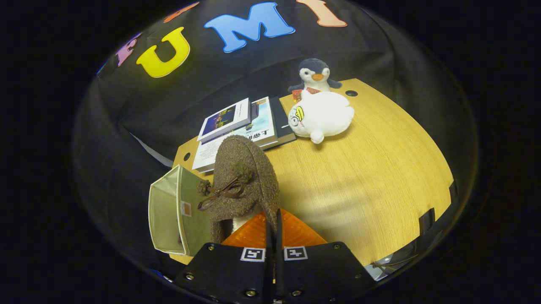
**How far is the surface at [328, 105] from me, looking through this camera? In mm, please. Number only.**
326

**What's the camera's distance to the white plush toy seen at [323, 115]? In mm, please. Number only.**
332

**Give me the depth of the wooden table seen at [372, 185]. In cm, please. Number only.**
27.3

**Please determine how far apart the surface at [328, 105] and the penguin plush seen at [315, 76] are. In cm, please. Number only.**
12.6

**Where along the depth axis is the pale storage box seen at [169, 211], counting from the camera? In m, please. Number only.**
0.329

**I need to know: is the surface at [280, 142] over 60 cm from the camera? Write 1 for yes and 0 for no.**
0

